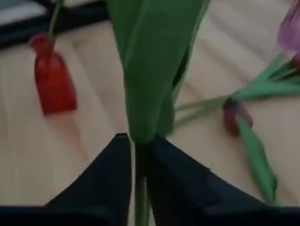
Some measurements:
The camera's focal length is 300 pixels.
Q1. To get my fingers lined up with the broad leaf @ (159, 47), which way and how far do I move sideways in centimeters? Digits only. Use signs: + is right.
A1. 0.6

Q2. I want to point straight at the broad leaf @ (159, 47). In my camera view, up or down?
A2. up

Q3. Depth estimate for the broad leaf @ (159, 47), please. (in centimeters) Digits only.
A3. 10.4

